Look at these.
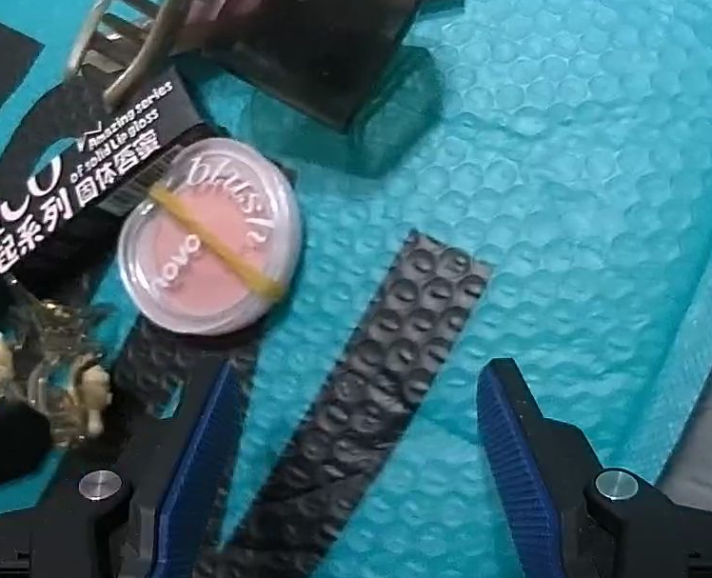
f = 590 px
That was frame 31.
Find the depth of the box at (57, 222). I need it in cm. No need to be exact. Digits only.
16
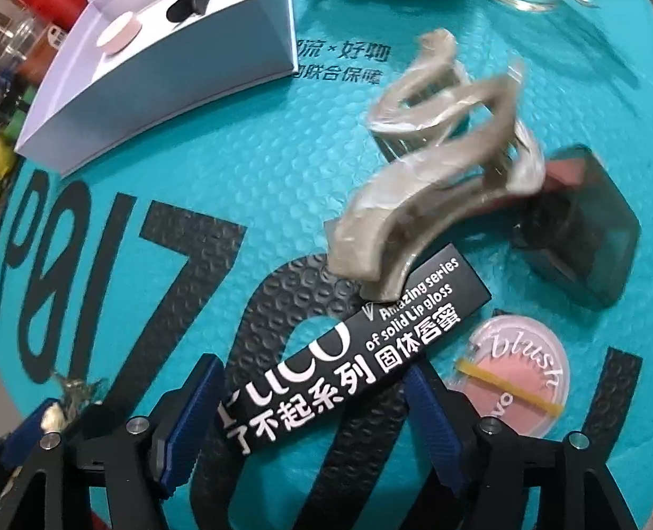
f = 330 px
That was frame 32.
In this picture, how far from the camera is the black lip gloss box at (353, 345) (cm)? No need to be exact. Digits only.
11
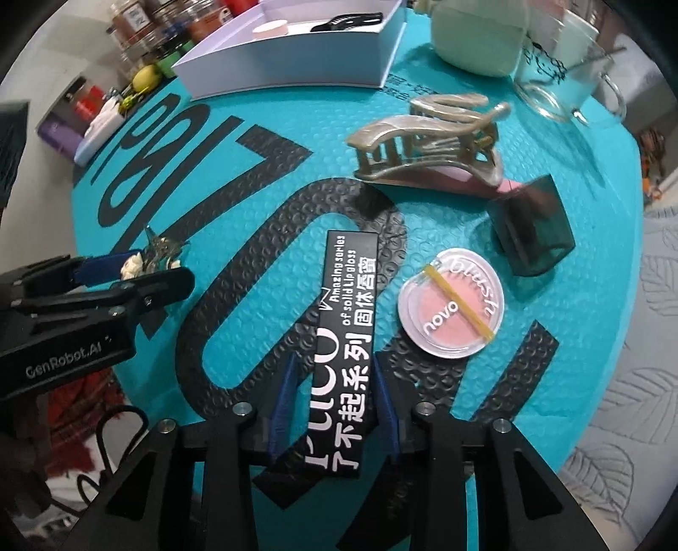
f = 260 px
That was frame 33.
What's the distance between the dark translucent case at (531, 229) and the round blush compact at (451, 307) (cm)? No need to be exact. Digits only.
6
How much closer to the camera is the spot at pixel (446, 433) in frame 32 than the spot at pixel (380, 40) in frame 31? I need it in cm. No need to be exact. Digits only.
6
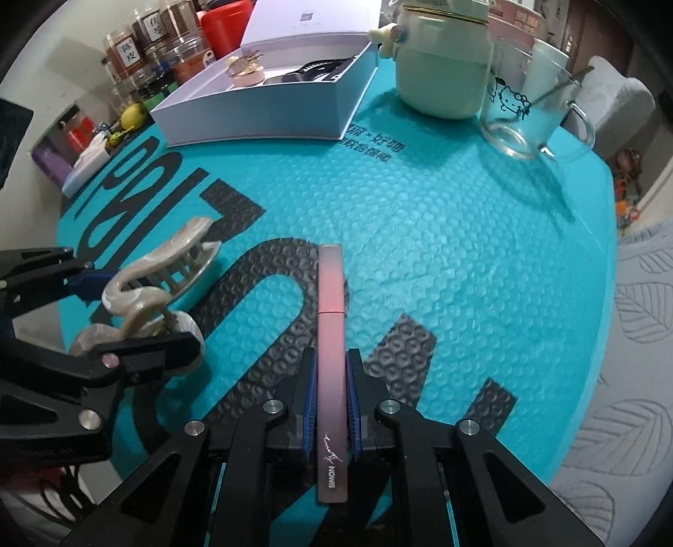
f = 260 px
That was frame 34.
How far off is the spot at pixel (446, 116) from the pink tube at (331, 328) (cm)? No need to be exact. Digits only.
23
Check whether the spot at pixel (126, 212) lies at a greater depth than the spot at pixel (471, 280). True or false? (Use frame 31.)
True
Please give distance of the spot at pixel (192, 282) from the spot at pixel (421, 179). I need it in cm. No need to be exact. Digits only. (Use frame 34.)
17
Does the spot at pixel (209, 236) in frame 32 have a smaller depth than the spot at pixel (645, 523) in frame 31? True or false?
False
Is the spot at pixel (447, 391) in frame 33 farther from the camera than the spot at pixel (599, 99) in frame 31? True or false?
False
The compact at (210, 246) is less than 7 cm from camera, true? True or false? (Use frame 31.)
False
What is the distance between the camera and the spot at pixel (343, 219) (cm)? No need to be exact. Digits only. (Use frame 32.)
11
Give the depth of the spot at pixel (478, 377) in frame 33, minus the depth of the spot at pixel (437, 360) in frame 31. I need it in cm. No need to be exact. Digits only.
-3
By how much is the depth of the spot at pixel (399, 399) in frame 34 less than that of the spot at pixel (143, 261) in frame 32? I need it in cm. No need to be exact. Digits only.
5
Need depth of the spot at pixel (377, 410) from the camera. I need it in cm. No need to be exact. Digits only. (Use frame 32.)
12
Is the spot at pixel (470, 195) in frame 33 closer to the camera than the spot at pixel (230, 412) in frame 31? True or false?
False
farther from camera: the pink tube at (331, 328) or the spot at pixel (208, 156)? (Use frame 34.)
spot at pixel (208, 156)
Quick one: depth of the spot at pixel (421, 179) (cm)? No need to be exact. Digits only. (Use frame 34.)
18
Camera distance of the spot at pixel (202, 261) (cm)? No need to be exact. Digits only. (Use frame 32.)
15
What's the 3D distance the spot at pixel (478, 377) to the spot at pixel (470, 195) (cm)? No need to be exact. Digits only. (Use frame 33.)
11
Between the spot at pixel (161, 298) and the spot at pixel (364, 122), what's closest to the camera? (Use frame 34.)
spot at pixel (161, 298)
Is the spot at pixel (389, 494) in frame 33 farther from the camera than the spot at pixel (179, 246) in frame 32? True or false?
False
